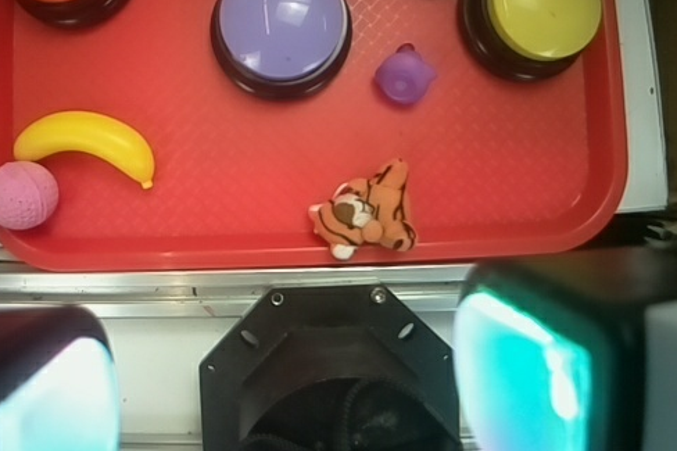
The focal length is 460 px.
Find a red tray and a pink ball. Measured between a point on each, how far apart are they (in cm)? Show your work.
Red tray: pixel (189, 232), depth ≈ 28.1 cm
Pink ball: pixel (20, 193), depth ≈ 24.8 cm
Difference across the image ≈ 9.1 cm
Depth difference = 28.1 - 24.8 = 3.3 cm
Total distance = sqrt(difference across the image^2 + depth difference^2) = sqrt(9.1^2 + 3.3^2) = 9.7 cm
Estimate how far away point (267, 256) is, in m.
0.273
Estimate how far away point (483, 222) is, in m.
0.284
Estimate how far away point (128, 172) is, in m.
0.267
